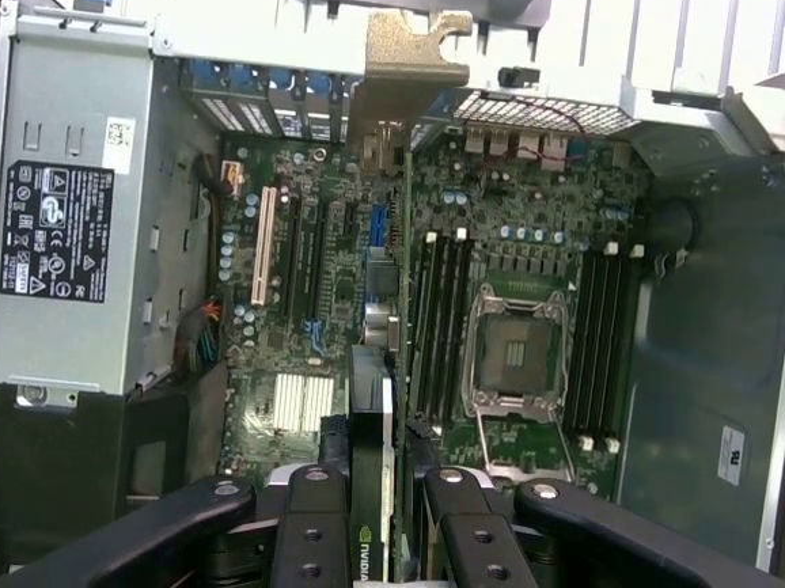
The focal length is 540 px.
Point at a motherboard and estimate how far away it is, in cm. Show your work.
Location: (523, 242)
Edge pixels: (223, 301), (628, 316)
Size in pixels = sqrt((628 - 223)^2 + (316 - 301)^2) = 405 px
Actual size: about 30.6 cm
Depth = focal length * actual size / size in pixels = 540 * 30.6 / 405 = 40.8 cm
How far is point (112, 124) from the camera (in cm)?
25.2
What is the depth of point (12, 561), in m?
0.267
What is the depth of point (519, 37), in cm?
42.1
